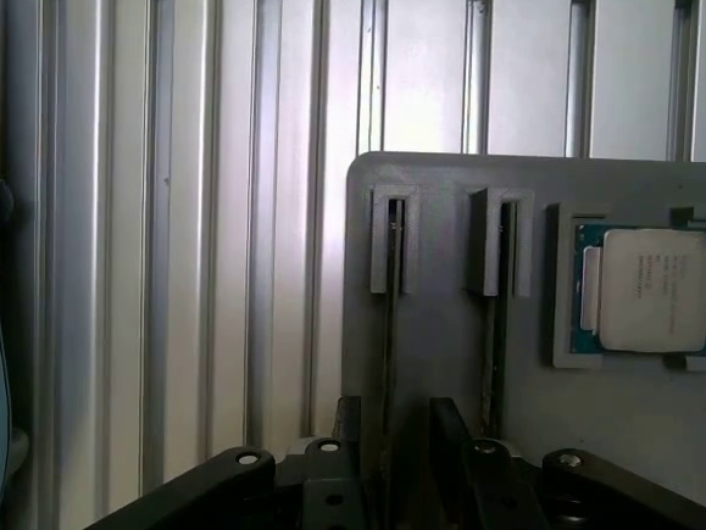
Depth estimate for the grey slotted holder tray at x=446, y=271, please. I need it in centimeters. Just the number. 17.5
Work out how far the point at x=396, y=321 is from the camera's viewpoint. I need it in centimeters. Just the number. 17.6
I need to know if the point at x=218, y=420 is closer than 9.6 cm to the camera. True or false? false
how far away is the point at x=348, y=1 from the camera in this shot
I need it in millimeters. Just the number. 182
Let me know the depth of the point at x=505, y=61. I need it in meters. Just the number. 0.182
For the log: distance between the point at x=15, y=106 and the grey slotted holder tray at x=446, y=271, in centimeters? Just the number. 17.5
